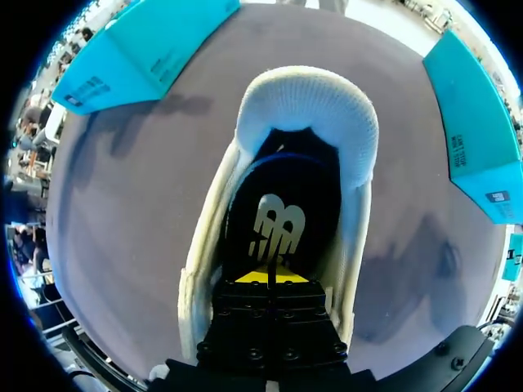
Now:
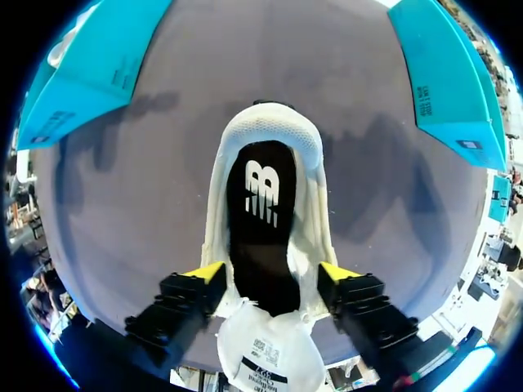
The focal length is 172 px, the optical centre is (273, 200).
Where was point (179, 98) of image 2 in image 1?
[211, 106]
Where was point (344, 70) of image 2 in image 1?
[383, 113]
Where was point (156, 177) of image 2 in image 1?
[163, 181]
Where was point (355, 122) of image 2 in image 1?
[391, 169]
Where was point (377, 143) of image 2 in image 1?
[411, 196]
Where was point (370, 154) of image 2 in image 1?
[403, 208]
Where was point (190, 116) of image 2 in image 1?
[217, 127]
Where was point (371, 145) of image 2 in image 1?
[404, 198]
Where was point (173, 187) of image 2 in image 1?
[177, 197]
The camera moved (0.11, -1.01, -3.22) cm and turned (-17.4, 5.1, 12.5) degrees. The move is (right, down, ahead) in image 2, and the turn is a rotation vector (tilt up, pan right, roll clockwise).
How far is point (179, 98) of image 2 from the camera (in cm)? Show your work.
Match in image 1: (211, 106)
Lens distortion: too large to triangulate
Estimated depth ≈ 14.9 cm
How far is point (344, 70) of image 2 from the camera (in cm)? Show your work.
Match in image 1: (383, 113)
Lens distortion: too large to triangulate
Estimated depth ≈ 15.7 cm
